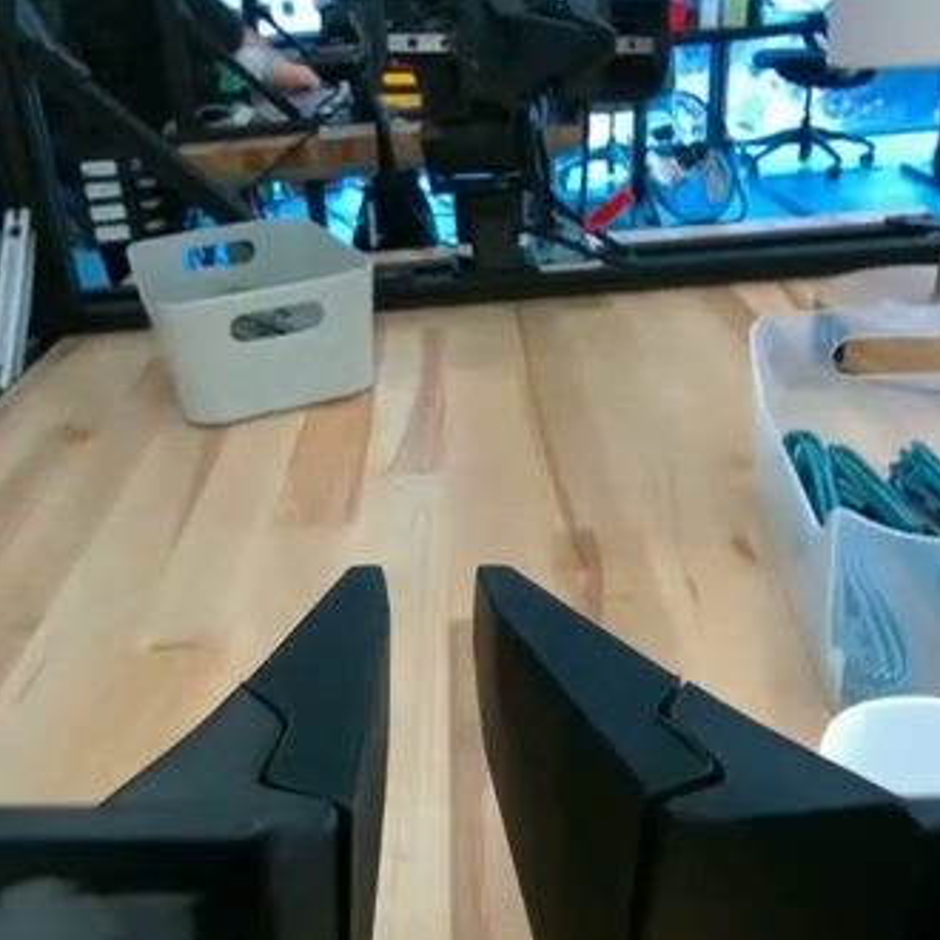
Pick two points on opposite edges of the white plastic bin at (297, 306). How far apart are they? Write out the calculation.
True size ~ 13.1 cm
Edges: (158, 338), (372, 290)
Size in pixels = sqrt((372 - 158)**2 + (338 - 290)**2) = 219 px
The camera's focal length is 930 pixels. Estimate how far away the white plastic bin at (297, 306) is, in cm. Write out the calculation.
Depth = focal length * true size / size in pixels = 930 * 13.1 / 219 = 55.6 cm
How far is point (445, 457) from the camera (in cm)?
50.6
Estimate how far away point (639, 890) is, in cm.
6.7
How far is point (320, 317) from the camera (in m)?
0.571
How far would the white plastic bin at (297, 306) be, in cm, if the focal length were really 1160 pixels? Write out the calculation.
Depth = focal length * true size / size in pixels = 1160 * 13.1 / 219 = 69.4 cm
